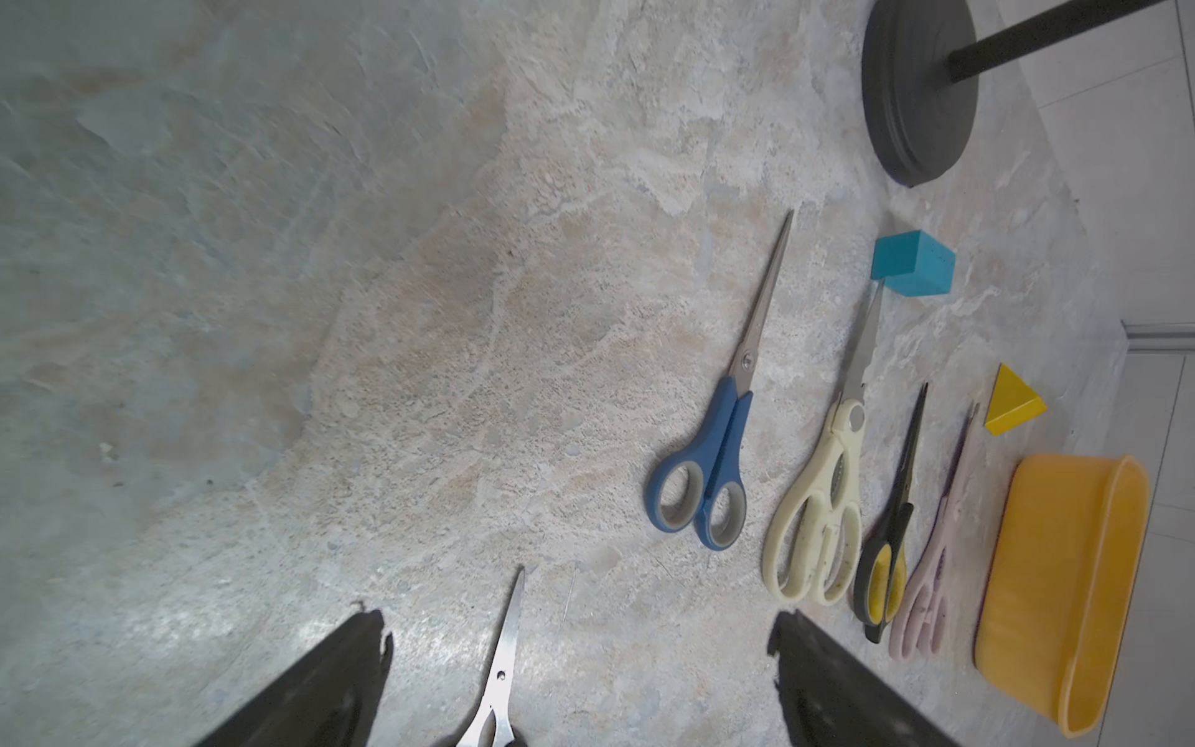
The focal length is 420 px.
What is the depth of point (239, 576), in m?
0.125
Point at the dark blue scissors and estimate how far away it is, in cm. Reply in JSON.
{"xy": [707, 457], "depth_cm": 20.1}
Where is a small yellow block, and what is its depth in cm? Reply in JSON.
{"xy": [1018, 403], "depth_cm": 36.5}
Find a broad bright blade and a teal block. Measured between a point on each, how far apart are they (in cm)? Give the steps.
Broad bright blade: at (865, 346), depth ≈ 26.1 cm
Teal block: at (910, 263), depth ≈ 24.9 cm
Difference in the image plane ≈ 4.9 cm
Depth difference = 26.1 - 24.9 = 1.2 cm
Straight-line distance = sqrt(difference in the image plane^2 + depth difference^2) = sqrt(4.9^2 + 1.2^2) = 5.0 cm
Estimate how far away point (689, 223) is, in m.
0.194
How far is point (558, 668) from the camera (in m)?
0.181
